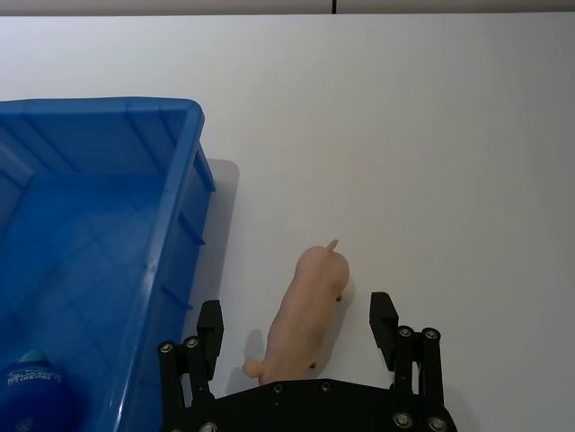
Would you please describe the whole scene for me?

A black two-fingered gripper reaches in from the bottom of the view, with a pale pinkish, animal-like toy lying between its open fingers on a plain white surface. To the left is a blue plastic bin with a dark blue rounded object in its lower corner.

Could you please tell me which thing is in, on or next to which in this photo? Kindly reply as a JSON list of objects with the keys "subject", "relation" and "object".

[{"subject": "dark blue rounded object", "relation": "in", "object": "blue bin"}, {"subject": "pinkish toy", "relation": "on", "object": "white surface"}, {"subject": "blue bin", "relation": "on", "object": "white surface"}, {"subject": "pinkish toy", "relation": "next to", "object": "blue bin"}]

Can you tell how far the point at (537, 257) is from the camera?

around 23.7cm

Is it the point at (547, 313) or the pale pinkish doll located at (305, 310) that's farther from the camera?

the point at (547, 313)

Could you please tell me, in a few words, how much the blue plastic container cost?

Sorry, the photo can't show its price.

